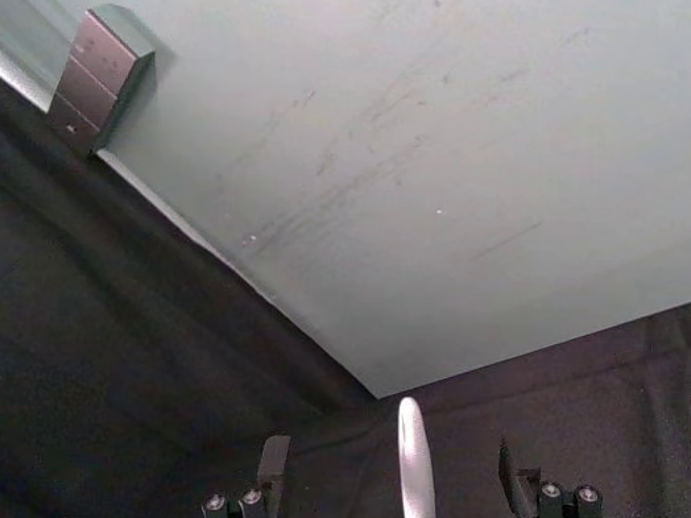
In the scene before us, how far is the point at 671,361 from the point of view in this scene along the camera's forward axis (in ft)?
1.031

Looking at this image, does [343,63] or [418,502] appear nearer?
[418,502]

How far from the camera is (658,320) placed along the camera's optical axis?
0.341 metres

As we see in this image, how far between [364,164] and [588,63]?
31.0cm

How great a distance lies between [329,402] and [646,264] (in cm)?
62.9

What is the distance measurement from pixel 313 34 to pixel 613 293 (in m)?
0.534

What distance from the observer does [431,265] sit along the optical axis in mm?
807

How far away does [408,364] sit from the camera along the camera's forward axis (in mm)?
976

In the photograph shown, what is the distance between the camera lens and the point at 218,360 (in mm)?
981

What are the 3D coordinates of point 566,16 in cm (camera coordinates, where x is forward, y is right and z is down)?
(53.0, 23.0, -25.3)

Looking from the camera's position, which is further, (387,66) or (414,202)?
(414,202)

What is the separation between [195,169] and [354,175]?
0.286 meters

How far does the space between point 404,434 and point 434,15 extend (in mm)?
530

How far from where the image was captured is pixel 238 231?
927mm

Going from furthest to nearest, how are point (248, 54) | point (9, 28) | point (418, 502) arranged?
point (9, 28) > point (248, 54) > point (418, 502)

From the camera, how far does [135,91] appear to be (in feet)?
2.650

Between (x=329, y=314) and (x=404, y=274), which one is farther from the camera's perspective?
(x=329, y=314)

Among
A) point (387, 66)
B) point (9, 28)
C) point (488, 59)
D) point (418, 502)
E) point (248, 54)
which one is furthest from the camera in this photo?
point (9, 28)

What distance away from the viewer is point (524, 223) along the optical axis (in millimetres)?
699

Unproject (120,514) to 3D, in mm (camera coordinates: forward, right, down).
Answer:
(875, -377, 430)

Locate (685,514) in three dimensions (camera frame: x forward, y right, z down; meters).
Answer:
(0.254, 0.171, 0.129)

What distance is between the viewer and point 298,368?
100.9 centimetres

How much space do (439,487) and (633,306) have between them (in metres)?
0.477
